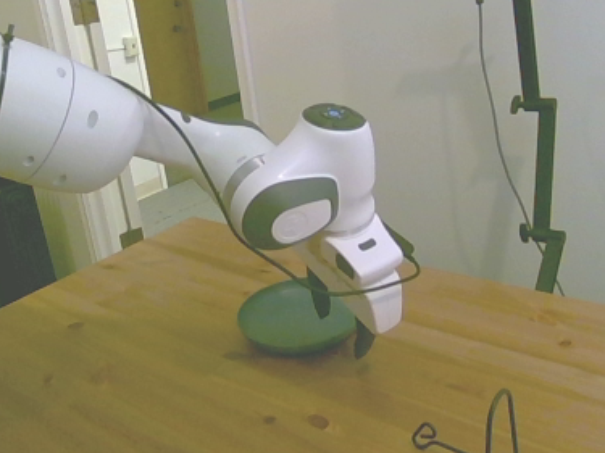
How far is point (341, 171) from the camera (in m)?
0.67
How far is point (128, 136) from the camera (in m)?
0.52
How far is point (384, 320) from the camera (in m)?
0.72
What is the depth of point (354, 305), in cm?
75.6
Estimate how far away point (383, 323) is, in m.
0.72
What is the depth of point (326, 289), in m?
0.86
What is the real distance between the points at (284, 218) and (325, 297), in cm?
27.7
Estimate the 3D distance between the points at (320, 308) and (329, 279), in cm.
10.1
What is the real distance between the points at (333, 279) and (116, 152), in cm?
37.3
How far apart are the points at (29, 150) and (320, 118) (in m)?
0.30
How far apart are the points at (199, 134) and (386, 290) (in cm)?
27.1
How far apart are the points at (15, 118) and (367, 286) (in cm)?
41.6
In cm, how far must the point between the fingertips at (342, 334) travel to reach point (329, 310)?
4.1
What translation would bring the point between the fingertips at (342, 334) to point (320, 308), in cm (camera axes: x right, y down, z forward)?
-3.0, -3.1, 1.5
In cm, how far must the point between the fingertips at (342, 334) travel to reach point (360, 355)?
5.1
